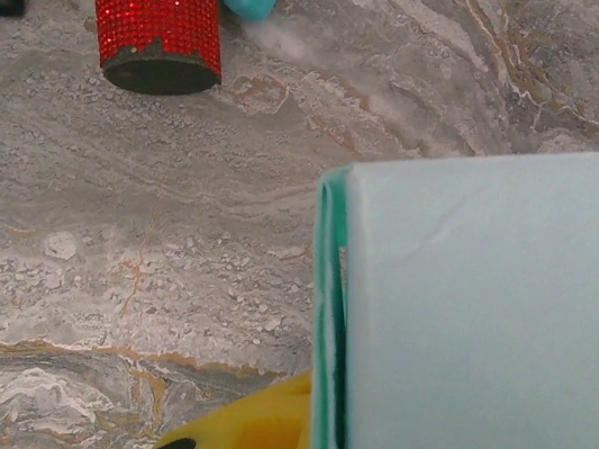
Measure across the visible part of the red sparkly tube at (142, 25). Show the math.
Actual size ≈ 3.8 cm
Endpoints: (96, 27), (219, 24)
Apparent size = √((219 - 96)² + (27 - 24)²) = 123 px
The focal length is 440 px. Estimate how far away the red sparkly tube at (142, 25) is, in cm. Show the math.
Distance = focal length · actual size / apparent size = 440 · 3.8 / 123 = 13.6 cm
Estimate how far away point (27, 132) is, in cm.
15.8
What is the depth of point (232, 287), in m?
0.17
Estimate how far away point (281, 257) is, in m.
0.18
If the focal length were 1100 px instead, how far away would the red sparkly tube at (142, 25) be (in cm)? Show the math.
Distance = focal length · actual size / apparent size = 1100 · 3.8 / 123 = 34.0 cm
